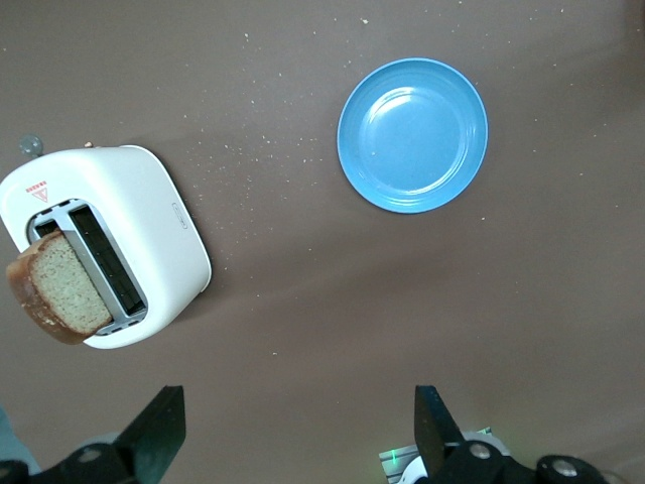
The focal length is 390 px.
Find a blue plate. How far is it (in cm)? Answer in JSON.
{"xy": [412, 134], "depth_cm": 52.7}
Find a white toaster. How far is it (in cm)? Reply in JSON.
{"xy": [122, 216], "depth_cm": 40.8}
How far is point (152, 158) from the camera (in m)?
0.52
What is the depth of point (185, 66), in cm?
51.5
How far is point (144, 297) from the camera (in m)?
0.43
